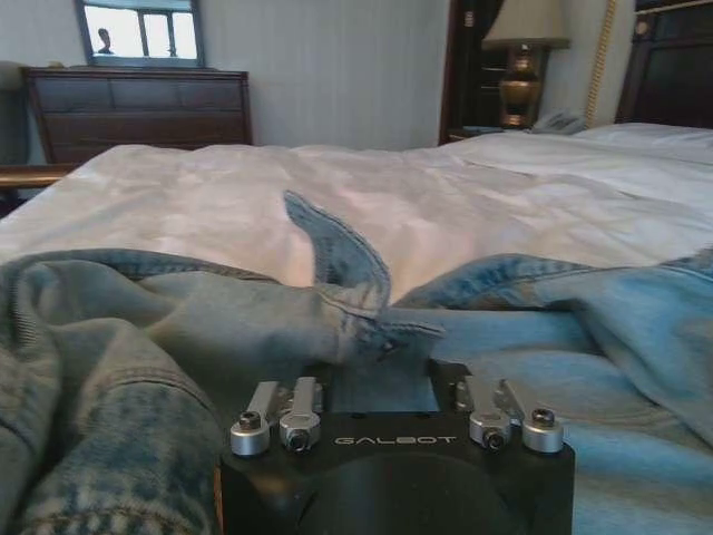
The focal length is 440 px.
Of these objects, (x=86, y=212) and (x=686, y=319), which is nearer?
(x=686, y=319)

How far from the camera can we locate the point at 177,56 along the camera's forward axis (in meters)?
2.863

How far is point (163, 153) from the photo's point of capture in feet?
3.732

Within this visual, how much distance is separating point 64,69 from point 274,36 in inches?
52.46

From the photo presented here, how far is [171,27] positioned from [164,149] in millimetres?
2104

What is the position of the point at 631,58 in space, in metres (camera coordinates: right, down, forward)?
(1.175, -0.926, 1.888)

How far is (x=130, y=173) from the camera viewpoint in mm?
902

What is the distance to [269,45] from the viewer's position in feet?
9.965

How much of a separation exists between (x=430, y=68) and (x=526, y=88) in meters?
1.389

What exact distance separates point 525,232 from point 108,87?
260.8 cm

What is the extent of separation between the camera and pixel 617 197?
75.2 centimetres

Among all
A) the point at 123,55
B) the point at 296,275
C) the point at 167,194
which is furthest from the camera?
the point at 123,55

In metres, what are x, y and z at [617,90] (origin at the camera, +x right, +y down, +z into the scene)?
(1.206, -0.848, 2.038)

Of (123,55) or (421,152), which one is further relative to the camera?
(123,55)

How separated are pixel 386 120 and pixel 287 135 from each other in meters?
0.797

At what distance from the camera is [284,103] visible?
10.535 ft

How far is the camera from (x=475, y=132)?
2228 mm

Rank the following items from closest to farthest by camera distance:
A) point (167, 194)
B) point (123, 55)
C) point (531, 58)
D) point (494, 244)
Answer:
point (494, 244) → point (167, 194) → point (531, 58) → point (123, 55)

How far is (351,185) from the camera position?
0.877 meters

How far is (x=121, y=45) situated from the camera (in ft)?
8.992

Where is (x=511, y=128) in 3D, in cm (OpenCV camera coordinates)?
(82.6, -77.9, 237.5)

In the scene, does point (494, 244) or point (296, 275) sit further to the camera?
point (494, 244)

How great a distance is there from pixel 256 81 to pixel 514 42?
5.787 feet
